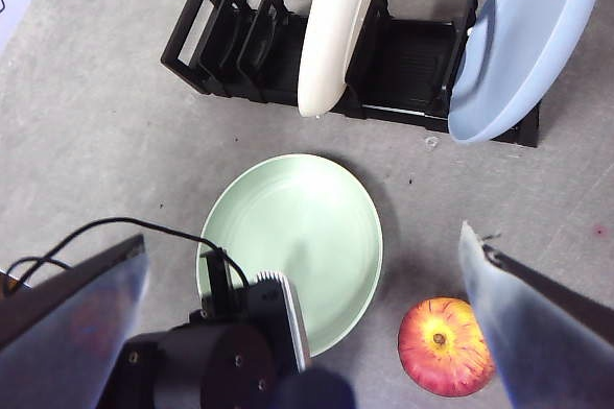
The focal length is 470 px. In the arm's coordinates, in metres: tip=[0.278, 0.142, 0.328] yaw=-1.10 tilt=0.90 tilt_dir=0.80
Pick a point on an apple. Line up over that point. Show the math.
Apple: at (442, 349)
Going straight down, the gripper lands at: (433, 337)
Offset right in the image ≈ 0.005 m
Offset up in the image ≈ -0.007 m
Image right, in the arm's axes = (cos(yaw), sin(yaw)) = (cos(-1.10), sin(-1.10)) = (0.454, -0.891)
Image up, in the arm's axes = (-sin(yaw), cos(yaw)) = (0.891, 0.454)
Move = offset right × image right + offset up × image up = 0.005 × (0.454, -0.891) + (-0.007) × (0.891, 0.454) = (-0.004, -0.008) m
Goal = tip + move = (0.278, 0.142) + (-0.004, -0.008) = (0.274, 0.134) m
Length of the move = √((-0.004)² + (-0.008)²) = 0.009 m
Lined up before moving (within 0.02 m)? 0.009 < 0.02, so yes
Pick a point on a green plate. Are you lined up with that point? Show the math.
Green plate: at (296, 216)
Going straight down, the gripper lands at: (433, 337)
Offset right in the image ≈ -0.136 m
Offset up in the image ≈ 0.126 m
Image right, in the arm's axes = (cos(yaw), sin(yaw)) = (cos(-1.10), sin(-1.10)) = (0.454, -0.891)
Image up, in the arm's axes = (-sin(yaw), cos(yaw)) = (0.891, 0.454)
Move = offset right × image right + offset up × image up = -0.136 × (0.454, -0.891) + 0.126 × (0.891, 0.454) = (0.051, 0.178) m
Goal = tip + move = (0.278, 0.142) + (0.051, 0.178) = (0.329, 0.320) m
Length of the move = √(0.051² + 0.178²) = 0.185 m
Lined up (within 0.02 m)? 0.185 ≥ 0.02, so no
